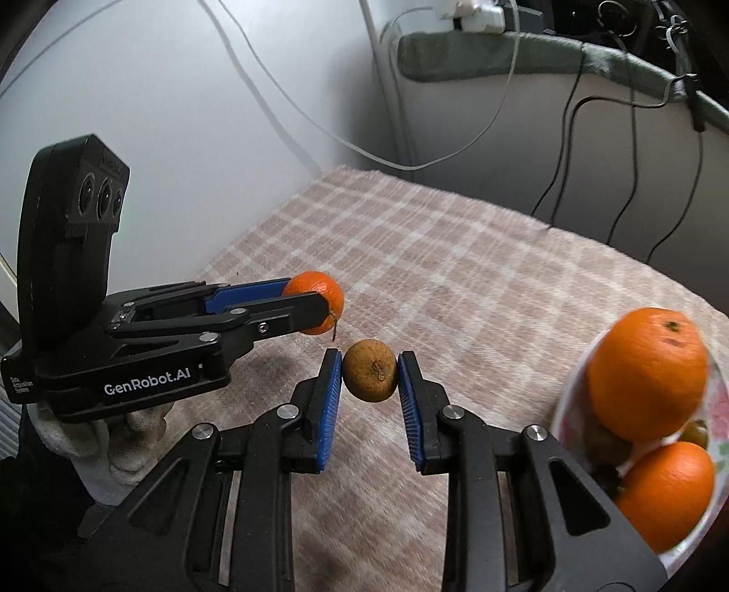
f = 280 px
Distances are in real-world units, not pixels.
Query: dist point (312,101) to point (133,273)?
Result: About 341 mm, straight-line.
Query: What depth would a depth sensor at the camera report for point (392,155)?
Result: That's 512 mm.
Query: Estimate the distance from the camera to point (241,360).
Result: Looks like 212 mm.
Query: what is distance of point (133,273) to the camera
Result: I'd say 257 mm.
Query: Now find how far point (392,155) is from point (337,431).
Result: Straight line: 502 mm.
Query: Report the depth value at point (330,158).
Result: I'd estimate 415 mm.
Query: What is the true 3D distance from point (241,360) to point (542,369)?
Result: About 229 mm, straight-line.
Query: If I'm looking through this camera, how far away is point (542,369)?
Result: Estimated at 156 mm.
